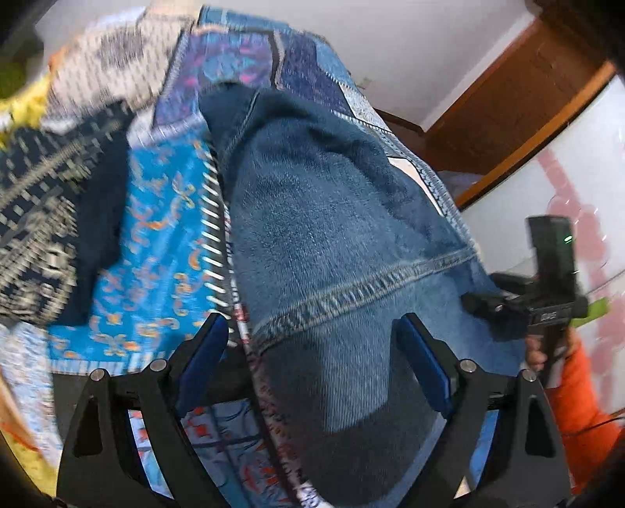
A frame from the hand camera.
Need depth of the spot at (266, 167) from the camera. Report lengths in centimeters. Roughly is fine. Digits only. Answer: 14
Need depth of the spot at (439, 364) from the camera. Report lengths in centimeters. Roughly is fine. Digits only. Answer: 7
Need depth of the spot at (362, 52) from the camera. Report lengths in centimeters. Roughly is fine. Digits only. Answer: 112
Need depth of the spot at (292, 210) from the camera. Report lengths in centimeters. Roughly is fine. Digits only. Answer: 13
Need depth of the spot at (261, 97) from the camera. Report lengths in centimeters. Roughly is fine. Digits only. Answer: 13
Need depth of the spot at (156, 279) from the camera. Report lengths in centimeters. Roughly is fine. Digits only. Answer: 14
